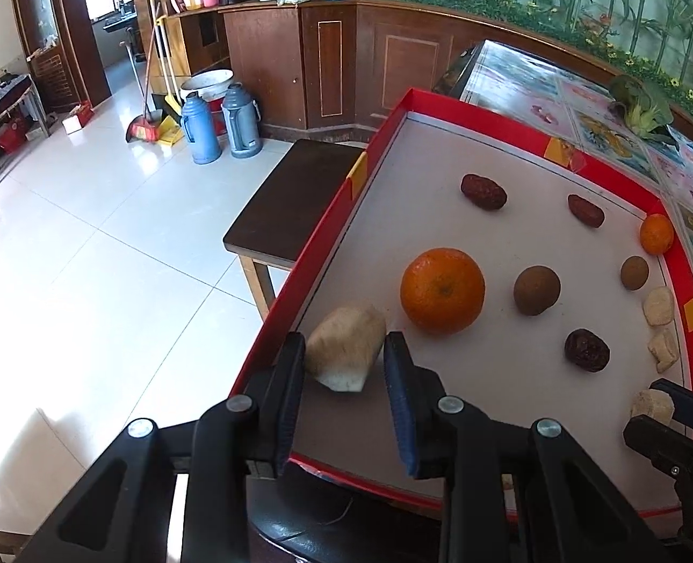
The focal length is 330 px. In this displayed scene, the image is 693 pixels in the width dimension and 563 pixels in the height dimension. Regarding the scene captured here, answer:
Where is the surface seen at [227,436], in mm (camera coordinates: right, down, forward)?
(-27, 36, 67)

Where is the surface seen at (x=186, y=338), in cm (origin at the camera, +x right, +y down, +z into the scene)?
(-51.4, 18.9, 96.8)

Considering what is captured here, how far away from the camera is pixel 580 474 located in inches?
1.95

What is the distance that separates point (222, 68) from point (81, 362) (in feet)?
5.590

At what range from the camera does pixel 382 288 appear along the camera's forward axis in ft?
0.509

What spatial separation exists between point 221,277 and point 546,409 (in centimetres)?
112.1

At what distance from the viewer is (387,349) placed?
11.0 cm

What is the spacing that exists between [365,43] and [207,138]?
2.816 feet

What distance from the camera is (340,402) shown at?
12.5 centimetres

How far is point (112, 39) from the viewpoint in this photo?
2149 mm

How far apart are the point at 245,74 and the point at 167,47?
1.991 ft

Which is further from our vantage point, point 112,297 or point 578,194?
point 112,297

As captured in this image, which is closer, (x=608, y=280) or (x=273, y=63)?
(x=608, y=280)

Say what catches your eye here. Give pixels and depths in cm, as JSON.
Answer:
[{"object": "dark bench", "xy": [287, 202], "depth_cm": 60.3}, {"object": "beige chunk", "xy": [344, 347], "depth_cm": 10.6}, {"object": "large orange", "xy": [441, 290], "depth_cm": 12.4}, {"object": "red-rimmed white tray", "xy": [609, 182], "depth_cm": 21.5}]

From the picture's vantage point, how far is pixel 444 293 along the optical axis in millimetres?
123

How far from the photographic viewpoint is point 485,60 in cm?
40.7

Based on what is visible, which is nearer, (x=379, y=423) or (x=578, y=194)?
(x=379, y=423)

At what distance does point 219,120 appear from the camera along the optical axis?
1.418 m
